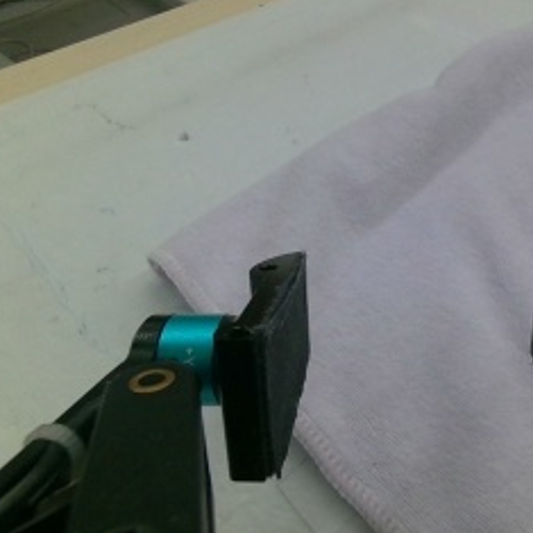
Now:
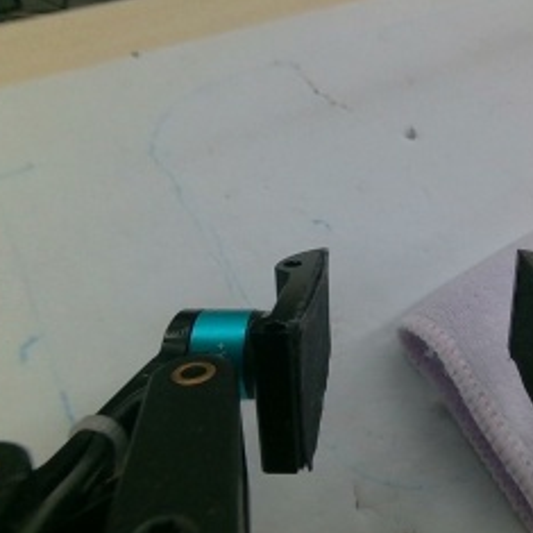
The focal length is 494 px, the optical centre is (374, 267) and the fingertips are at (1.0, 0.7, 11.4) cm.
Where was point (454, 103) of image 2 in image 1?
[222, 109]
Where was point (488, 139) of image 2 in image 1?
[247, 129]
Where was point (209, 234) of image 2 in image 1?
[18, 235]
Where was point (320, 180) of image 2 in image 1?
[109, 182]
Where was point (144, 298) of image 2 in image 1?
out of view
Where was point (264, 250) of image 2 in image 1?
[61, 237]
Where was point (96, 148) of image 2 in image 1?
out of view
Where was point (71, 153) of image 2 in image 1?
out of view
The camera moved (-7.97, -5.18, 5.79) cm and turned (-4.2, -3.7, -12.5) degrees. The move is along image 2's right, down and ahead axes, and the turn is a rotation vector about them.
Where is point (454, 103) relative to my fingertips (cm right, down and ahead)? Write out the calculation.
Same point in image 1: (222, 109)
Lens distortion: small
Without the rotation = (222, 109) rotated by (4.2, 3.7, 12.5) degrees = (294, 45)
Parallax in x = 294 - 454 = -160 px
Pixels from centre = 294 - 374 = -80 px
Depth = (focal length * move right - pixels from centre * move ahead) / parallax = (494 * (-7.97) - (-80) * 5.79) / (-160) = (-3937.18 - (-463.2)) / (-160) = -3473.98 / (-160) = 21.7 cm
Right of the camera = (x - centre x) * depth / focal length = (454 - 374) * 21.7 / 494 = 3.5 cm
Down from the camera = (y - centre y) * depth / focal length = (103 - 267) * 21.7 / 494 = -7.2 cm
Offset = (right, down, depth) - fingertips = (3.5, -7.2, 21.7) - (1.0, 0.7, 11.4) = (2.5, -7.9, 10.3) cm
If I closed now, would that point be between the fingertips? no
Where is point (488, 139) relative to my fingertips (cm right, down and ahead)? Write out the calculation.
Same point in image 1: (247, 129)
Lens distortion: small
Without the rotation = (247, 129) rotated by (4.2, 3.7, 12.5) degrees = (315, 70)
Parallax in x = 315 - 488 = -173 px
Pixels from centre = 315 - 374 = -59 px
Depth = (focal length * move right - pixels from centre * move ahead) / parallax = (494 * (-7.97) - (-59) * 5.79) / (-173) = (-3937.18 - (-341.61)) / (-173) = -3595.57 / (-173) = 20.8 cm
Right of the camera = (x - centre x) * depth / focal length = (488 - 374) * 20.8 / 494 = 4.8 cm
Down from the camera = (y - centre y) * depth / focal length = (139 - 267) * 20.8 / 494 = -5.4 cm
Offset = (right, down, depth) - fingertips = (4.8, -5.4, 20.8) - (1.0, 0.7, 11.4) = (3.8, -6.1, 9.4) cm
If I closed now, would that point be between the fingertips? no
